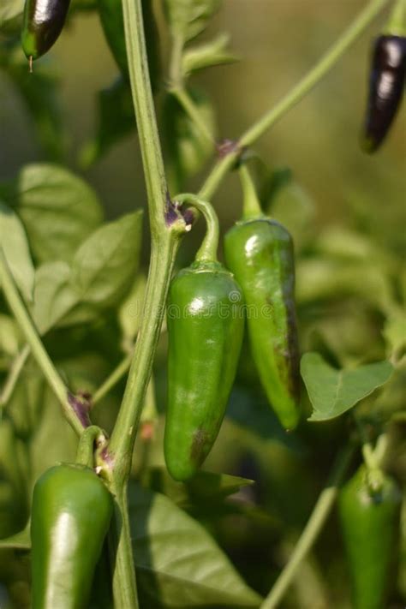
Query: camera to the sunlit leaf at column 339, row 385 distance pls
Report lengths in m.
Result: 0.403
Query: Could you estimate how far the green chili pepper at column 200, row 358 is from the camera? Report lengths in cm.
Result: 39.1
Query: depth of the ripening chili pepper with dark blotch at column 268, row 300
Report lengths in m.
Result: 0.412
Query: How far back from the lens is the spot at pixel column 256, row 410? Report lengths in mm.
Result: 508
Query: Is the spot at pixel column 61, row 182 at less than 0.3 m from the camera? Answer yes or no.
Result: no
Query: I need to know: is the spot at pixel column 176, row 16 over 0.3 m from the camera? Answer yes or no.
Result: yes
